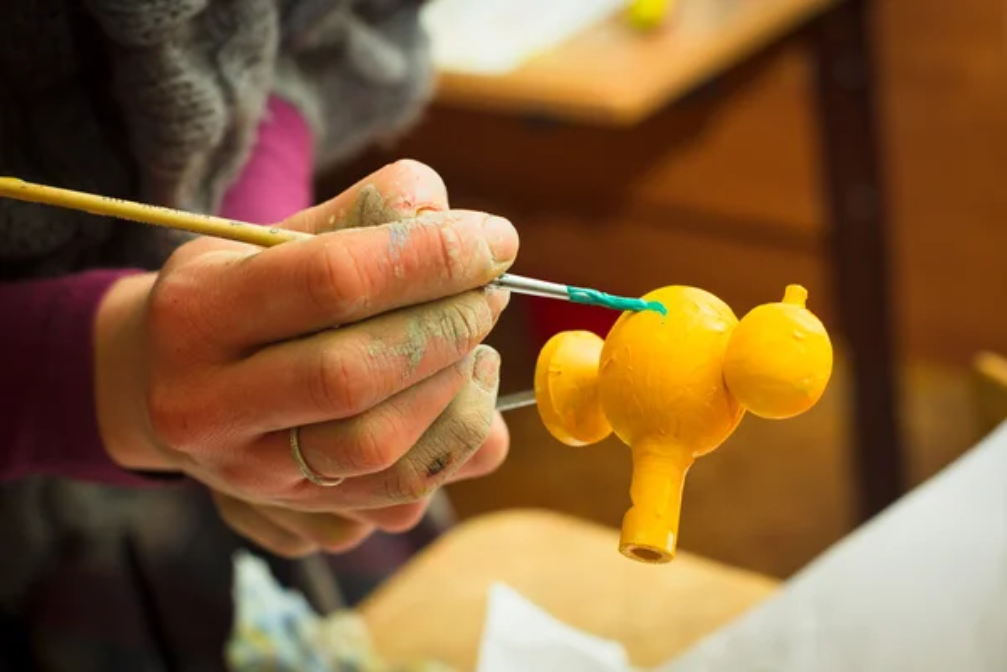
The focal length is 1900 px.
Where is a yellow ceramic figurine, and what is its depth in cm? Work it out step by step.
Location: (680, 390)
Opposite edges: (569, 444), (818, 320)
Apparent size = √((818 − 569)² + (444 − 320)²) = 278 px
Actual size ≈ 8.3 cm
Depth = focal length × actual size ÷ apparent size = 1900 × 8.3 ÷ 278 = 56.7 cm
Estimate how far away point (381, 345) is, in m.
0.527
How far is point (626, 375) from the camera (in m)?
0.570
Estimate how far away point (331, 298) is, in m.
0.515
